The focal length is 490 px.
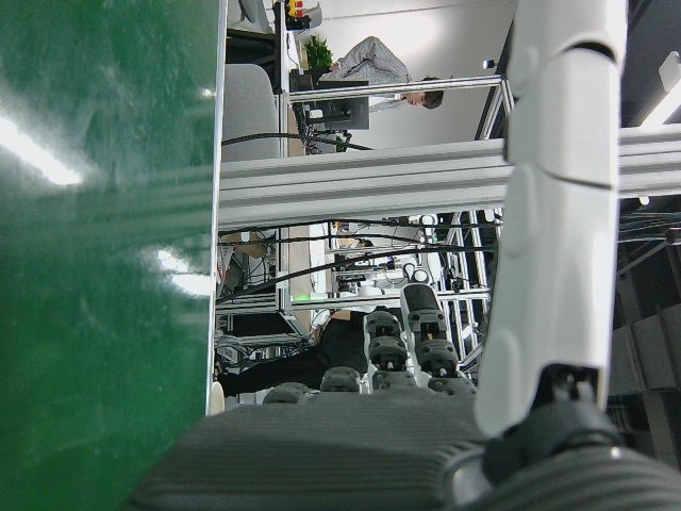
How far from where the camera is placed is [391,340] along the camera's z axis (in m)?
0.21

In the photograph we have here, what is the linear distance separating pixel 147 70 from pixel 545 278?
0.27 metres

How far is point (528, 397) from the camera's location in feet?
0.22

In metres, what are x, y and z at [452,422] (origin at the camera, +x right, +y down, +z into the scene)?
(0.021, 0.030, 0.092)

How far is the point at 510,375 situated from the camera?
0.07 meters

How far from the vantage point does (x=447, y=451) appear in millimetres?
83

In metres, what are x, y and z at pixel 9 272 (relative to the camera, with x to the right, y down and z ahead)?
(-0.106, 0.004, 0.156)

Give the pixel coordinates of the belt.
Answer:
(96, 266)

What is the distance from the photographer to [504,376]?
6.9cm

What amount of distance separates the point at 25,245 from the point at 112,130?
0.266 ft

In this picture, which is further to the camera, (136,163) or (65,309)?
(136,163)

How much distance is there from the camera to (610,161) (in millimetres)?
68

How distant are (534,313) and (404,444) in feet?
0.11

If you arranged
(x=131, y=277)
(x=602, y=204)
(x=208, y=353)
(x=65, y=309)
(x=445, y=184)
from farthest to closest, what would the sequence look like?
(x=445, y=184) > (x=208, y=353) > (x=131, y=277) > (x=65, y=309) > (x=602, y=204)

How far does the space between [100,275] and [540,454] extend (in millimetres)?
190

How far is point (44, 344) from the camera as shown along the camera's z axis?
0.563 ft

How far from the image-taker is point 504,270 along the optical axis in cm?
7.3

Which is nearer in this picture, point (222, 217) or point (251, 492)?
point (251, 492)
